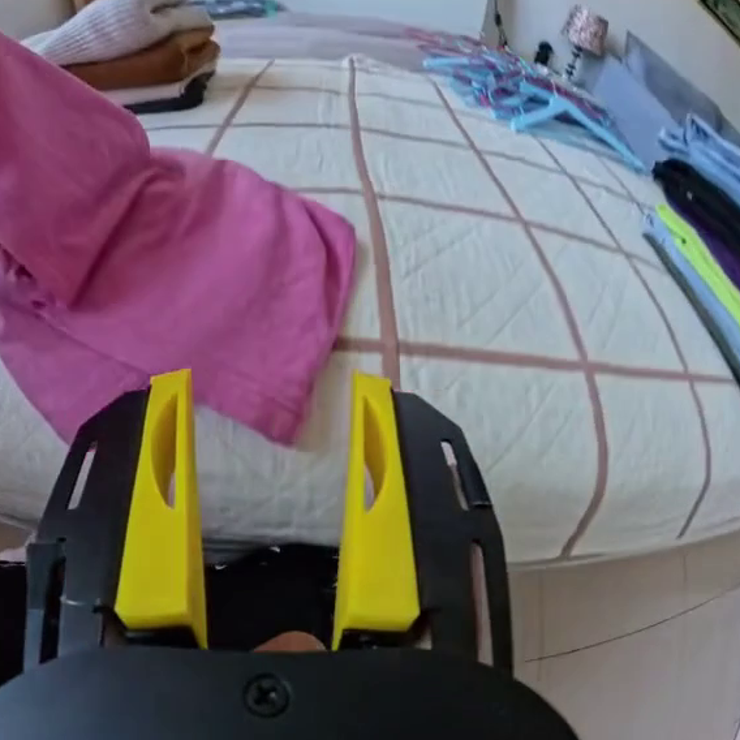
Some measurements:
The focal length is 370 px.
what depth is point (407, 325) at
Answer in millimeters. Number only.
259
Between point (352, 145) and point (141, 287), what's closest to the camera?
point (141, 287)
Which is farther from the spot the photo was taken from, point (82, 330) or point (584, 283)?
point (584, 283)
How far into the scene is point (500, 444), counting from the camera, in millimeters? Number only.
240
